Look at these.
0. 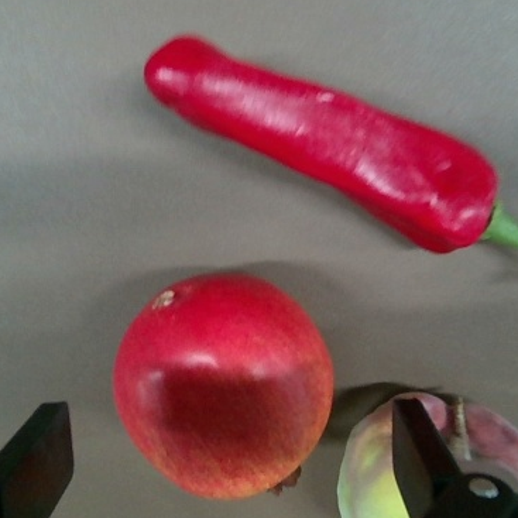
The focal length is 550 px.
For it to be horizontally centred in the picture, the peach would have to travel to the left.
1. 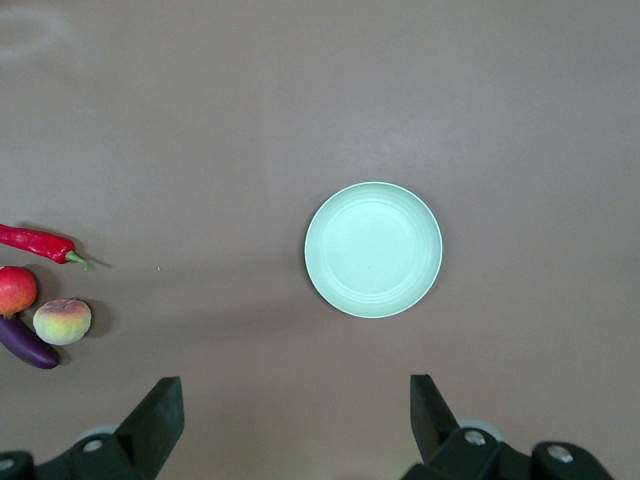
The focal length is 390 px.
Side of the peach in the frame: left.
